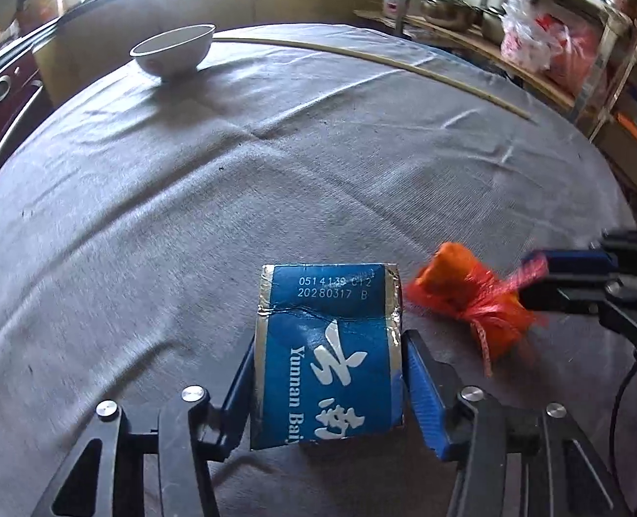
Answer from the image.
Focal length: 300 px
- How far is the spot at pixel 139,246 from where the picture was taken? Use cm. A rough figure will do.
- 17 cm
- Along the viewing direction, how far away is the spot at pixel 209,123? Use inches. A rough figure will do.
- 10 in
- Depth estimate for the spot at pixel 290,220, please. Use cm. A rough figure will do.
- 19 cm
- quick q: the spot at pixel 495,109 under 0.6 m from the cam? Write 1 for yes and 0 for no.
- 1
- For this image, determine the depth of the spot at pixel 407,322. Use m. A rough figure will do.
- 0.15 m
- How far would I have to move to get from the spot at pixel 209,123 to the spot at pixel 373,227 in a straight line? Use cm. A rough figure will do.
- 18 cm
